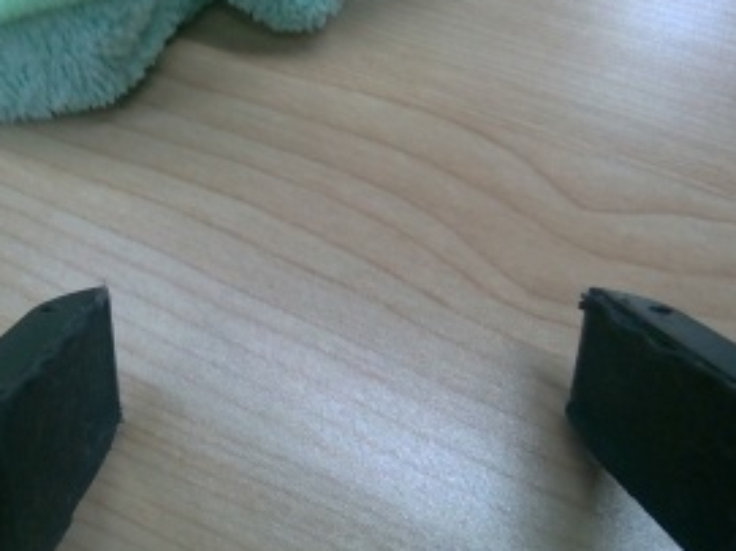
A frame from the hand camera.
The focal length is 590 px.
Prompt: Which is closer: the spot at pixel x=58, y=400, the spot at pixel x=55, y=183?
Options: the spot at pixel x=55, y=183 | the spot at pixel x=58, y=400
Response: the spot at pixel x=58, y=400

Prompt: How far is the spot at pixel x=215, y=514 from me, looking through this camera?
Options: 2.1 inches | 6.6 inches | 3.7 inches
Response: 3.7 inches

Prompt: How much is the distance from the spot at pixel x=58, y=400 to the spot at pixel x=55, y=183?
Options: 3.0 inches | 4.6 inches
Response: 3.0 inches

Prompt: Checking: how far is the spot at pixel x=729, y=199 from the spot at pixel x=74, y=196?
Options: 3.2 inches | 1.9 inches | 5.6 inches
Response: 5.6 inches

